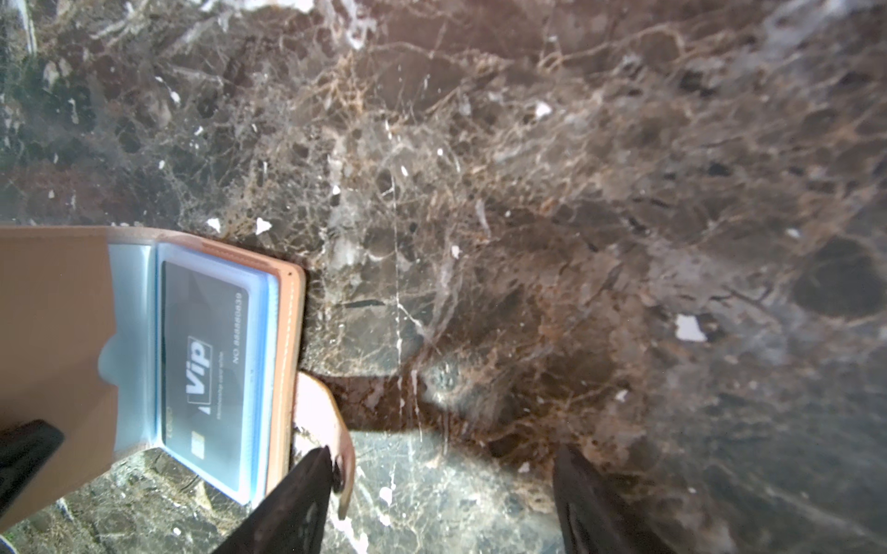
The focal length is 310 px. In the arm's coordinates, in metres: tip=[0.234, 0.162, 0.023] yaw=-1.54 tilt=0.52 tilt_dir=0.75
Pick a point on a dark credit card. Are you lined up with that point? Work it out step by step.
Dark credit card: pixel (204, 337)
Where the gripper would land: (455, 437)
Gap right in the image ≈ -0.104 m
Gap up in the image ≈ 0.027 m
Image right, in the arm's axes = (cos(yaw), sin(yaw)) = (cos(-1.54), sin(-1.54)) = (0.031, -1.000)
Image up, in the arm's axes = (-sin(yaw), cos(yaw)) = (1.000, 0.031)
Move = gap right × image right + gap up × image up = -0.104 × (0.031, -1.000) + 0.027 × (1.000, 0.031) = (0.024, 0.105) m
Target = tip + move = (0.234, 0.162) + (0.024, 0.105) = (0.258, 0.267) m
Distance to move = √(0.024² + 0.105²) = 0.108 m
Lined up (within 0.02 m)? 0.108 ≥ 0.02, so no
